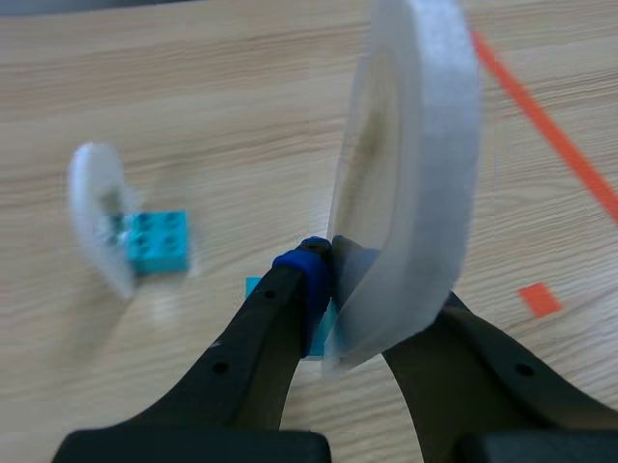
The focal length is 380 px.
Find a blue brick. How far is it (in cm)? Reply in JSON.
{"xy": [157, 250], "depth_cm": 22.8}
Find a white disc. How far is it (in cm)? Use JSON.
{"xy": [430, 180], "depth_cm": 5.2}
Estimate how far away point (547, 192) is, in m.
0.29
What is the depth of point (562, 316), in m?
0.23
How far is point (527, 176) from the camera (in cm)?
29.3
